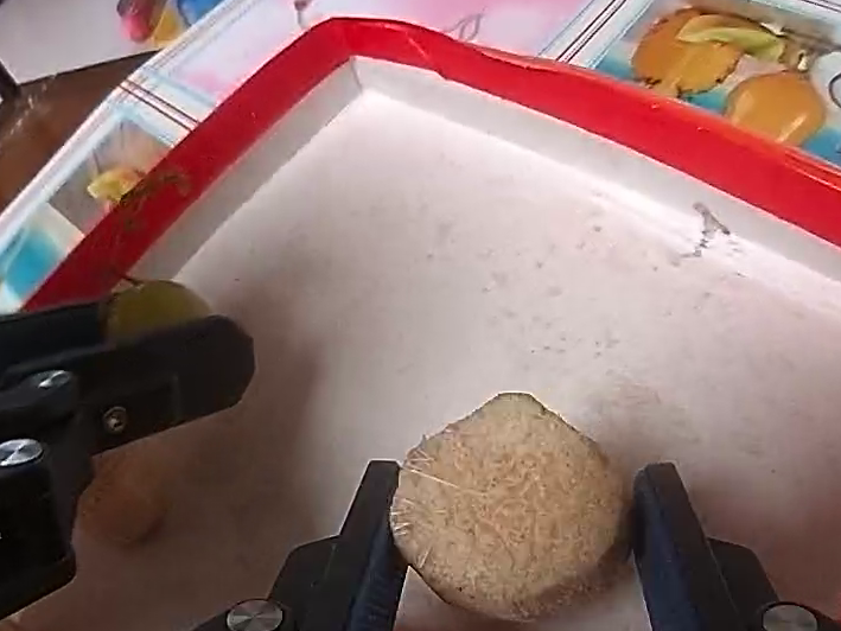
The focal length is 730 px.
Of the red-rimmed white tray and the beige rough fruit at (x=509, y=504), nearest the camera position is the beige rough fruit.
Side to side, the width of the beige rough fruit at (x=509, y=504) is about 0.032 m.
